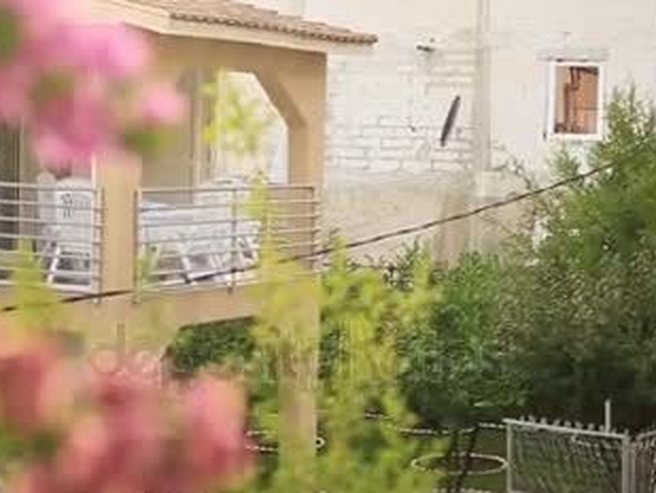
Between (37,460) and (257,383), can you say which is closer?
(37,460)

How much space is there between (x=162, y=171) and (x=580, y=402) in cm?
482

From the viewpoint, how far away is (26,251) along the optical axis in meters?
6.03

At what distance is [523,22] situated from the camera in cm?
2841

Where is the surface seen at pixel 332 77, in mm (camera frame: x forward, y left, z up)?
(29835, -70, 2790)

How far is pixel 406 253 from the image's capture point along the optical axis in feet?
89.8

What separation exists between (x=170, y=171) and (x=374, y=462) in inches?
515

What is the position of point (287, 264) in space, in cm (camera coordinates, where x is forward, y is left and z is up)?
(699, 16, -7)

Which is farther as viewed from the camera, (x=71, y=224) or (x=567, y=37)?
(x=567, y=37)

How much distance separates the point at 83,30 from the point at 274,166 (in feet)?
89.9

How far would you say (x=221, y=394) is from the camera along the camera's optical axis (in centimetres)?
174

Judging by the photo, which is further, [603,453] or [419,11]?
[419,11]

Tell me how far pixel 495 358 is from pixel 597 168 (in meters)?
2.89

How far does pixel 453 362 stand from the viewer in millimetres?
18792

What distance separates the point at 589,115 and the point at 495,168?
5.55 feet

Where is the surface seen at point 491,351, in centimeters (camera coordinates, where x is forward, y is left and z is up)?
(1892, -171, -110)

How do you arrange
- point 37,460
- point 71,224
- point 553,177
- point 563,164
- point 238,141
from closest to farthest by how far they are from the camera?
point 37,460 < point 238,141 < point 71,224 < point 563,164 < point 553,177

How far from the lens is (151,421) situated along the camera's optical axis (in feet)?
5.11

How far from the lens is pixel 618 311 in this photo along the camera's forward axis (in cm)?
1795

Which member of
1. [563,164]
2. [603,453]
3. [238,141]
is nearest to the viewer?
[238,141]

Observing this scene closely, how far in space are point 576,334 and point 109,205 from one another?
6229 millimetres

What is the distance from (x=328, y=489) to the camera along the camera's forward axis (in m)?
5.20

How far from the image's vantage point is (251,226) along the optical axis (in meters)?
15.3
